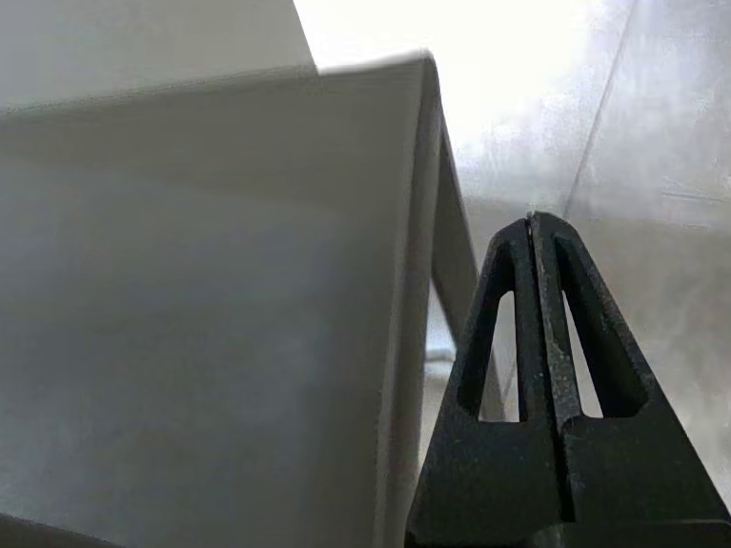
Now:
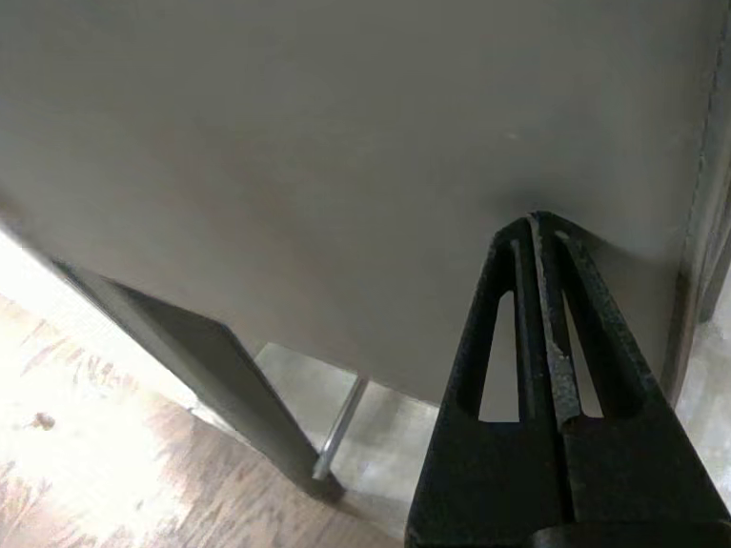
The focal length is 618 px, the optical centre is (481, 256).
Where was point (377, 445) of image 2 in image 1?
hidden
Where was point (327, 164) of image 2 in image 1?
out of view
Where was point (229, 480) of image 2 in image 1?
hidden
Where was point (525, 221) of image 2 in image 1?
on the gripper
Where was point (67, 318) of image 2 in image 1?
hidden
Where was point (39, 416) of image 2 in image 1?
hidden
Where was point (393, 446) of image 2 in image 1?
hidden
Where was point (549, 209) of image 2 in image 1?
moved
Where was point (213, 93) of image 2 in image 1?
out of view
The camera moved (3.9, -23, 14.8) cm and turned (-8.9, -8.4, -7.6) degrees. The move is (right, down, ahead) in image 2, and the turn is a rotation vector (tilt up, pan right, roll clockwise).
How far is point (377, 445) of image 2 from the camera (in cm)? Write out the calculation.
Same point in image 1: hidden, so can't triangulate
Estimated depth ≈ 82.1 cm
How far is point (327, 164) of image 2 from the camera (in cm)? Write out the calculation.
Same point in image 1: out of view, so can't triangulate
Estimated depth ≈ 15.1 cm
